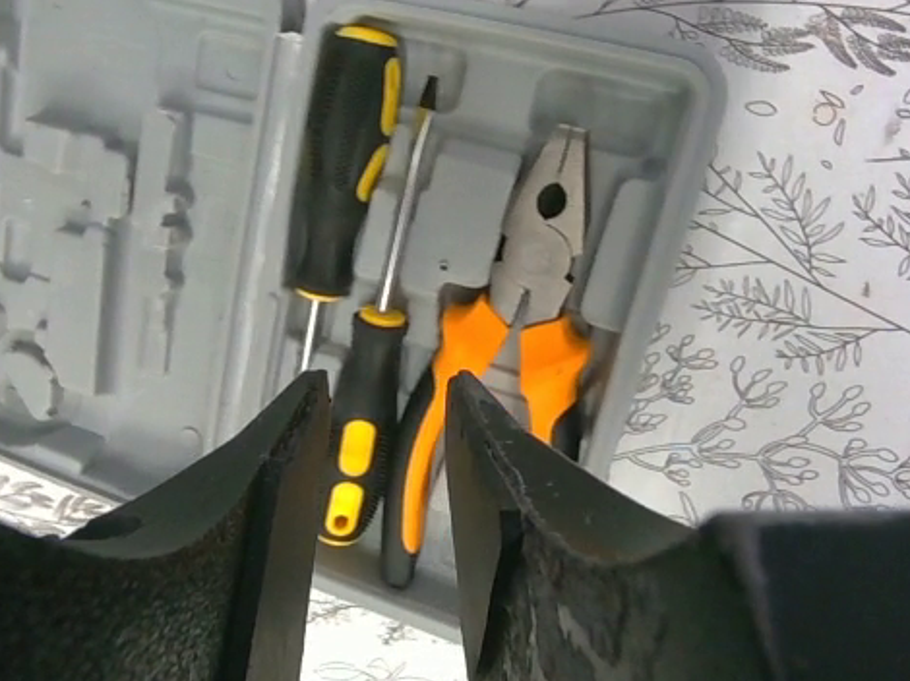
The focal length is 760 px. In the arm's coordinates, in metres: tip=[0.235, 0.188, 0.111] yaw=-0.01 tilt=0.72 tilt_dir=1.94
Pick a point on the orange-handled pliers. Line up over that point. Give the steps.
Orange-handled pliers: pixel (527, 308)
Spot straight below the gripper: (475, 299)
Offset right in the image ≈ 0.015 m
Offset up in the image ≈ -0.002 m
Image right, in the arm's axes = (cos(yaw), sin(yaw)) = (cos(-0.01), sin(-0.01)) = (1.000, -0.010)
Image up, in the arm's axes = (-sin(yaw), cos(yaw)) = (0.010, 1.000)
Move = offset right × image right + offset up × image up = 0.015 × (1.000, -0.010) + (-0.002) × (0.010, 1.000) = (0.015, -0.002) m
Goal = tip + move = (0.235, 0.188) + (0.015, -0.002) = (0.250, 0.186) m
Length of the move = √(0.015² + (-0.002)²) = 0.015 m
Lined up before moving (within 0.02 m)? 0.015 < 0.02, so yes
